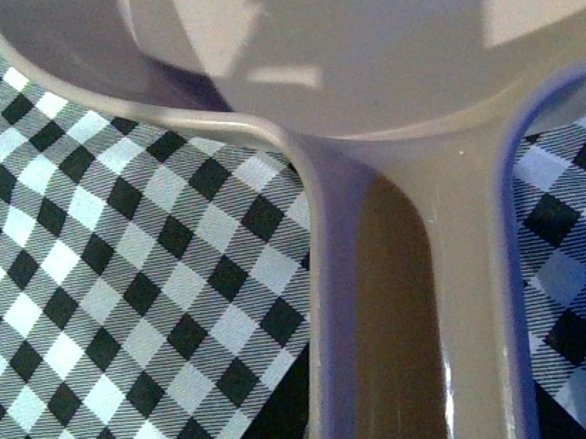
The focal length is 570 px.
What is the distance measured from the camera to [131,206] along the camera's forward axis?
6.94 inches

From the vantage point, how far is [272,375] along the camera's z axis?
153mm

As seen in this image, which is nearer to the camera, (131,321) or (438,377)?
(438,377)

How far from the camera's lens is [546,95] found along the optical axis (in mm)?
75

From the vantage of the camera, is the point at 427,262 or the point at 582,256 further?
the point at 582,256

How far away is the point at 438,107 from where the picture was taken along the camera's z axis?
0.144 m

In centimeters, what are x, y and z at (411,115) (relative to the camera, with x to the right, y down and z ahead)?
(3.1, -2.7, 14.6)

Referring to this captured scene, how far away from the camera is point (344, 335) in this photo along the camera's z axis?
7.6 centimetres

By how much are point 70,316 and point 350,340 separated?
0.131 metres

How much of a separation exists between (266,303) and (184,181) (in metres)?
0.044

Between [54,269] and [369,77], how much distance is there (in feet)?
0.379

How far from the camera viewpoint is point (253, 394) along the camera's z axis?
6.06 inches

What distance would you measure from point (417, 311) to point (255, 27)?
0.116m

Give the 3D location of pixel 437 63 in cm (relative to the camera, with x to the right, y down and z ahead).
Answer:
(3.8, -4.1, 14.7)

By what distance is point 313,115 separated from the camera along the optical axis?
0.155 meters

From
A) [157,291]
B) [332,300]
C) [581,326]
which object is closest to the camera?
[332,300]

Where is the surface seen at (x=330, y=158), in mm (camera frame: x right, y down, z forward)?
(6, -10, 90)

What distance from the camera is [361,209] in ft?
0.290

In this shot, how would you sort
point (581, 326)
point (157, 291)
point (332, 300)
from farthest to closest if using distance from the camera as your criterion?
point (157, 291), point (581, 326), point (332, 300)

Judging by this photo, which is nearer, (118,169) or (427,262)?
(427,262)

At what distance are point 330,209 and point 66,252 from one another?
0.130 metres

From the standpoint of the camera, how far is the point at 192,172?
0.555ft

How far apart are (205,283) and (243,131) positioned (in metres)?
0.081
